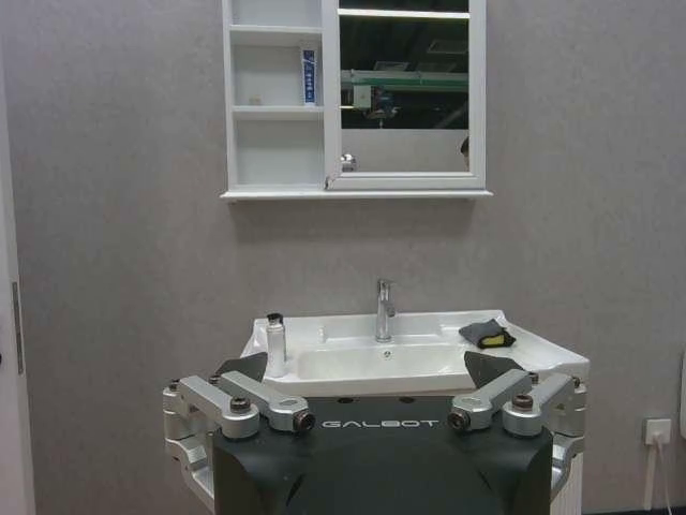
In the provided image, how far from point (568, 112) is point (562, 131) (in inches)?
2.58

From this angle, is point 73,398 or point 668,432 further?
point 668,432

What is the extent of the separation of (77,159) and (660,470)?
2.199 m

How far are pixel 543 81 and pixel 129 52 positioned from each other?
4.206 ft

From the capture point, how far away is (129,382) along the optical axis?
51.35 inches

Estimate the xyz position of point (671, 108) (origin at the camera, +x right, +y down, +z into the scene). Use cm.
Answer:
(109.4, -51.9, 139.6)

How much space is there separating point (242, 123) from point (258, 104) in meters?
0.075

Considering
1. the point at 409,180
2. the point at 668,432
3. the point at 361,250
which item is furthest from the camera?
the point at 668,432

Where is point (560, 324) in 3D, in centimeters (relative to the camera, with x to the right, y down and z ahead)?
(73.3, 20.6, 142.4)

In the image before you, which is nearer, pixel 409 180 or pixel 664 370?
pixel 409 180

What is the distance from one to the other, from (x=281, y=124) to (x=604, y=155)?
1.062 metres

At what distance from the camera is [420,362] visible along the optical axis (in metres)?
1.244

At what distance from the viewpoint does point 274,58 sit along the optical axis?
1.245 metres

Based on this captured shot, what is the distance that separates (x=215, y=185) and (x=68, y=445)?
934mm

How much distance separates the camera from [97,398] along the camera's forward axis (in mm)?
1299

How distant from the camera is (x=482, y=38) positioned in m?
1.213

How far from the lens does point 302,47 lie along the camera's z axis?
1.228 metres

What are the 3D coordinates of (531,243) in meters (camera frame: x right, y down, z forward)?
(0.618, -0.069, 1.389)

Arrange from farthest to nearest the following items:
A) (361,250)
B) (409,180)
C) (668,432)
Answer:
(668,432) → (361,250) → (409,180)

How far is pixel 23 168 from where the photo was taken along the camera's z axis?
1226mm

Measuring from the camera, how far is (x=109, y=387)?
1.300 m

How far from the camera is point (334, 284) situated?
1336mm

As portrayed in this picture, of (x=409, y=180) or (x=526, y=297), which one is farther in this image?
(x=526, y=297)
